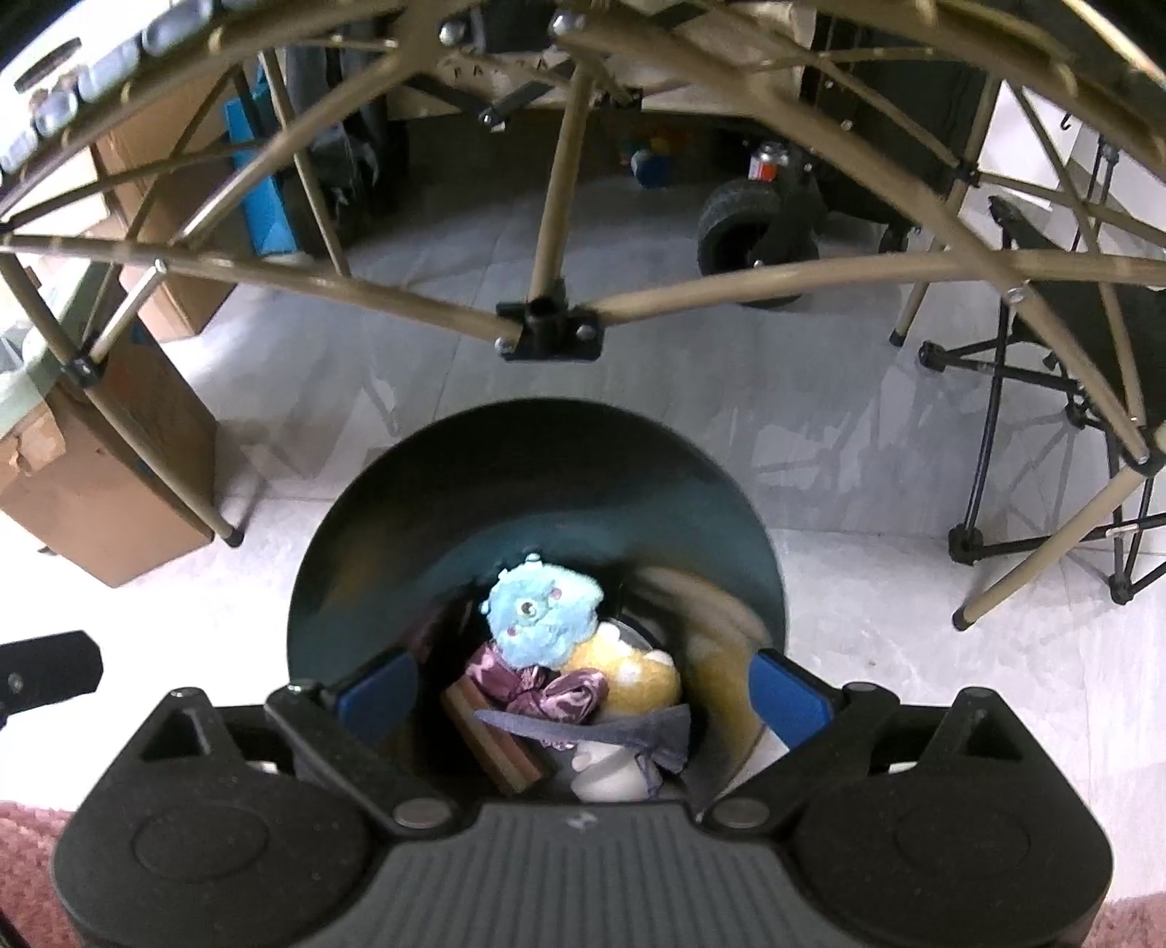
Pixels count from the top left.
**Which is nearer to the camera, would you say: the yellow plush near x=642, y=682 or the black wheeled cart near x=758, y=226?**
The yellow plush

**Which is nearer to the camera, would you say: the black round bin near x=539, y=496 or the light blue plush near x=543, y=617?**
The black round bin

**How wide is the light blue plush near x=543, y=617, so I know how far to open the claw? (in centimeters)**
Around 9 centimeters

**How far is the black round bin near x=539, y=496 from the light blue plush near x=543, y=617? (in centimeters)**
Around 10 centimeters

